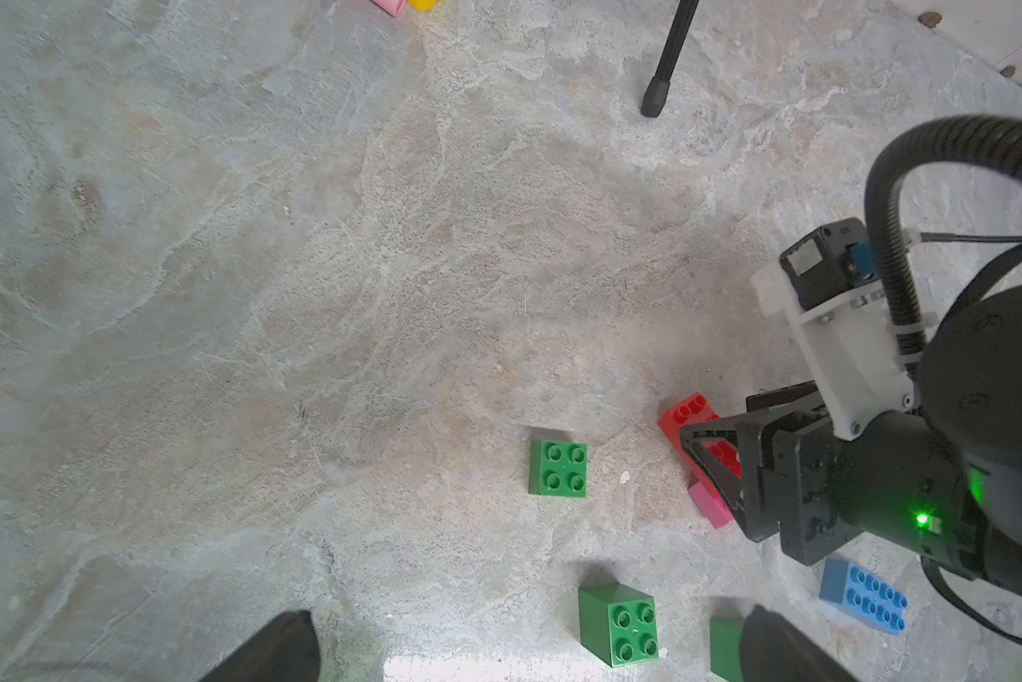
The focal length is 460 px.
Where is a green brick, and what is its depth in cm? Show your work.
Pixel: (619, 623)
Endpoints: (580, 627), (655, 623)
Size in the image = sqrt((655 - 580)^2 + (627 - 623)^2) = 75 px
Real size ≈ 4.5 cm
Distance = focal length * real size / size in the image = 460 * 4.5 / 75 = 27.6 cm
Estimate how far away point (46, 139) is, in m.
0.237
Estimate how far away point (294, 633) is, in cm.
8.6
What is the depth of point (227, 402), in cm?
24.4
